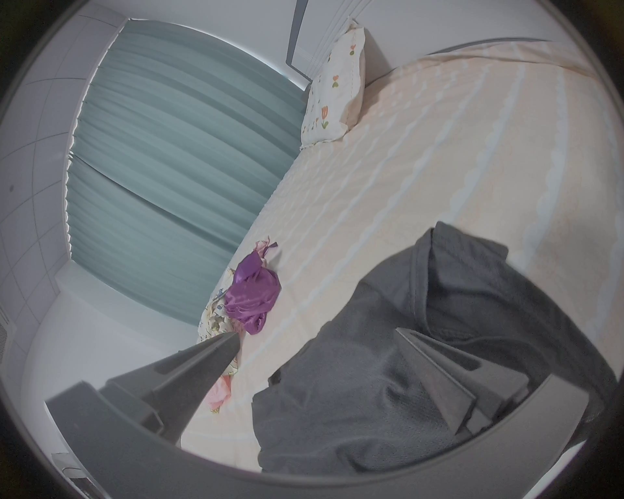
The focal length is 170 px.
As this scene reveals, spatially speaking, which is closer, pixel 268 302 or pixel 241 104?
pixel 268 302

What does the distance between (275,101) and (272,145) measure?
0.370 m

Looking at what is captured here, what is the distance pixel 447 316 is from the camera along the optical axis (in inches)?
3.55

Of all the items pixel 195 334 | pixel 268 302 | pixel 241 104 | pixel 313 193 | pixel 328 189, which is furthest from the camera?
pixel 195 334

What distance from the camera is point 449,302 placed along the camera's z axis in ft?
0.307

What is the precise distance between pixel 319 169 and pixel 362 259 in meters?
0.400

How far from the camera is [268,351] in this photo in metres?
0.272

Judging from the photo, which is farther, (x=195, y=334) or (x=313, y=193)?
(x=195, y=334)

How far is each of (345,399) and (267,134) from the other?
5.161 ft

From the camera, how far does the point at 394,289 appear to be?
12.6 centimetres

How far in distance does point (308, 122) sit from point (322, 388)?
997 mm

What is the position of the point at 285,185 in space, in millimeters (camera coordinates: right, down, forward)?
(-134, -334, 838)

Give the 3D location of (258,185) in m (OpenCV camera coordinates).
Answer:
(-0.472, -0.564, 1.395)

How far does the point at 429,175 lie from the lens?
166 millimetres

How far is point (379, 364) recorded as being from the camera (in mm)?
102

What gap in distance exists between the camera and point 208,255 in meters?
1.623

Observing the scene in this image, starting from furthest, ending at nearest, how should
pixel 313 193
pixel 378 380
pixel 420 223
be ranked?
pixel 313 193 > pixel 420 223 > pixel 378 380

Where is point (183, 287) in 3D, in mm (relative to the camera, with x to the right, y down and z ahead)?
(-1603, 464, 1765)

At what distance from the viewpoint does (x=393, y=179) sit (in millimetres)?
215

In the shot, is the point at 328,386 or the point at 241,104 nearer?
the point at 328,386

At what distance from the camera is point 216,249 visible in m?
1.599

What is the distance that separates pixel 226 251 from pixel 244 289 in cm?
149.9

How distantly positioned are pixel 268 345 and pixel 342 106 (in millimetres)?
637
